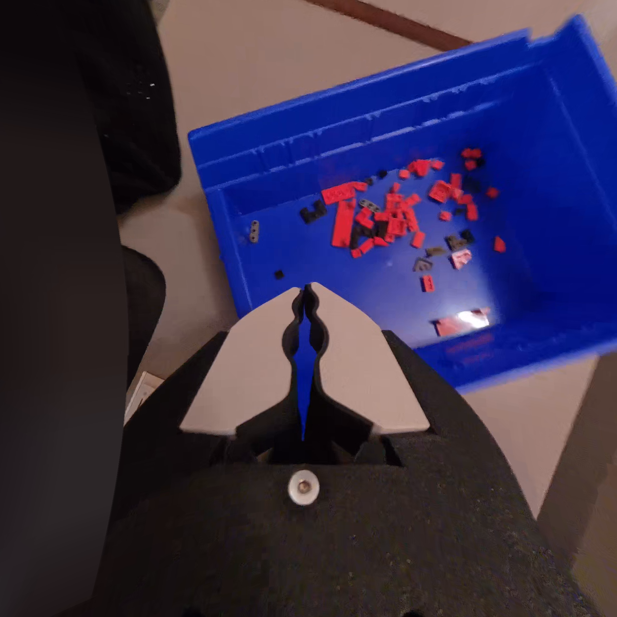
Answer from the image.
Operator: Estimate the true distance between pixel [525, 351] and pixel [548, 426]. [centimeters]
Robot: Approx. 15.4 centimetres
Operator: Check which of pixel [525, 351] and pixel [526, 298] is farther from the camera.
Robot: Pixel [526, 298]
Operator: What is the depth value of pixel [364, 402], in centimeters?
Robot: Approx. 7.0 centimetres
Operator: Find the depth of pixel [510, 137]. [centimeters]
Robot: Approx. 23.7 centimetres
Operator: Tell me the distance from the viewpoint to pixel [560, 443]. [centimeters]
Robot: Approx. 25.8 centimetres
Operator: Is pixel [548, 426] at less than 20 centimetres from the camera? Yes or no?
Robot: No
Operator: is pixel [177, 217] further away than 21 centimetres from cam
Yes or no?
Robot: Yes
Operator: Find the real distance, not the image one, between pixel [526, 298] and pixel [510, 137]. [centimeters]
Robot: Approx. 15.0 centimetres
